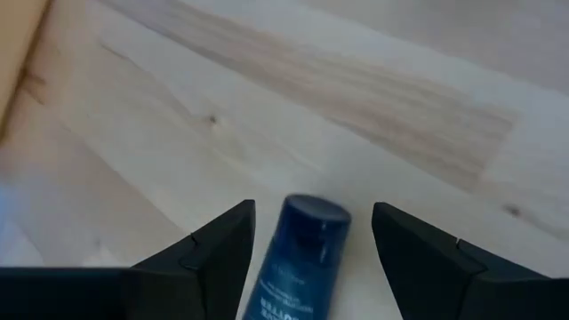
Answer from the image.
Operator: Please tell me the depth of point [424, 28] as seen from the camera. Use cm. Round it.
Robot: 13 centimeters.
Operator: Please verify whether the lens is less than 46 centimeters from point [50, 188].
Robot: Yep.
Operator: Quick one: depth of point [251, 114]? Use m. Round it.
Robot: 0.16 meters.
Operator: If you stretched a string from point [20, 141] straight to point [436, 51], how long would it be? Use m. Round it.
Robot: 0.32 meters.
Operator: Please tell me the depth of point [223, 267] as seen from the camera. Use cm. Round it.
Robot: 7 centimeters.
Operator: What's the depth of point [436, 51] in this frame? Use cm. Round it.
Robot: 12 centimeters.
